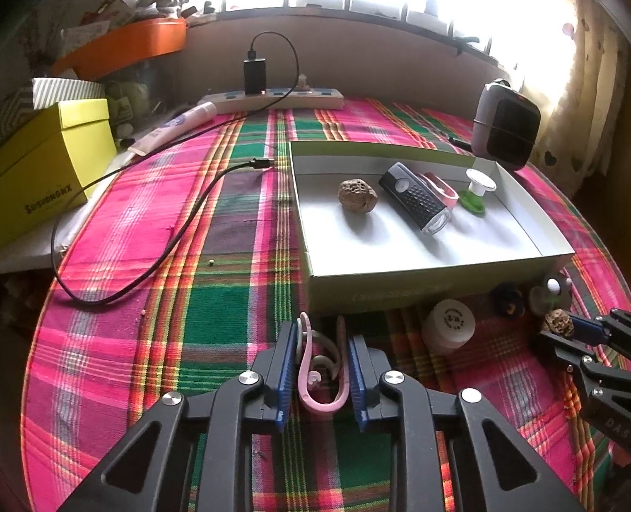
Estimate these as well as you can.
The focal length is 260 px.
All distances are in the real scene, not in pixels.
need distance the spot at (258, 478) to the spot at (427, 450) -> 0.08 meters
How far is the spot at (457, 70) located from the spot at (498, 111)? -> 0.37 meters
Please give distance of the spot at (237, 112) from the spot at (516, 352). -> 0.48 meters
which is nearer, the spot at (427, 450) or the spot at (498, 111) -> The spot at (427, 450)
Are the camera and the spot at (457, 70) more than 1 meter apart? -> No
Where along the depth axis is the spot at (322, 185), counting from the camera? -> 0.22 meters
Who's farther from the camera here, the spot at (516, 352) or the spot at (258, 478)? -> The spot at (516, 352)
